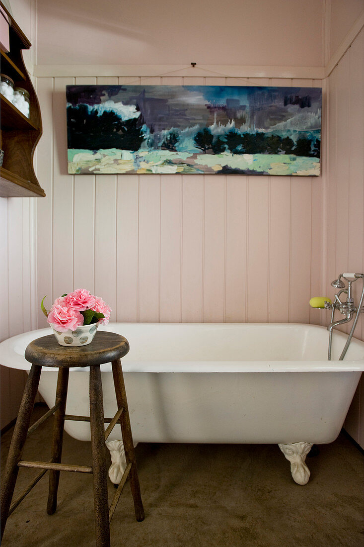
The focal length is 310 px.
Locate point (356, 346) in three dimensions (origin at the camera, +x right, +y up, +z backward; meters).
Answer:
(0.83, -0.35, -1.46)

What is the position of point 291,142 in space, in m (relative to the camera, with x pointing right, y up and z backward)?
(0.72, 0.85, -1.99)

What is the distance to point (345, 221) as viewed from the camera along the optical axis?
1.79 m

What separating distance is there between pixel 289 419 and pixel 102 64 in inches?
91.6

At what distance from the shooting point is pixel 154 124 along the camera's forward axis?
1.98 m

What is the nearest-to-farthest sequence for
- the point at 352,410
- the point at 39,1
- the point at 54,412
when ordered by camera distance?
the point at 54,412 < the point at 352,410 < the point at 39,1

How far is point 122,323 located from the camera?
189cm

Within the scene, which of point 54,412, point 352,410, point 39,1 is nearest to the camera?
point 54,412

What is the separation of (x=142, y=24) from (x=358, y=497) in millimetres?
2834

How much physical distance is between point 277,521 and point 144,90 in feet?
7.65

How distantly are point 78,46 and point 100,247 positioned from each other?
1.33m

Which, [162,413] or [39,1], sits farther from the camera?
[39,1]

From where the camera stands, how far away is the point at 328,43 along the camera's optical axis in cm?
199

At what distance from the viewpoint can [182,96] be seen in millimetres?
1968

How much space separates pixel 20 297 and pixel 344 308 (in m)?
1.88

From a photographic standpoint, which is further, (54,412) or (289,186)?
(289,186)

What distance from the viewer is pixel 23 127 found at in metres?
1.70

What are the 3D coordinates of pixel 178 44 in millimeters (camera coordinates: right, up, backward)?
(-26, 1502, -2000)

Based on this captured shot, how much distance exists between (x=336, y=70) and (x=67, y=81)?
1707 mm

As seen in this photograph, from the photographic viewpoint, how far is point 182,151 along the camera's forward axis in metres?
1.98

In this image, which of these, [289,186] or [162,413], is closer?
[162,413]

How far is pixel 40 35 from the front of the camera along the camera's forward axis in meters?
2.00

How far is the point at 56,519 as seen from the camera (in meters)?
1.15
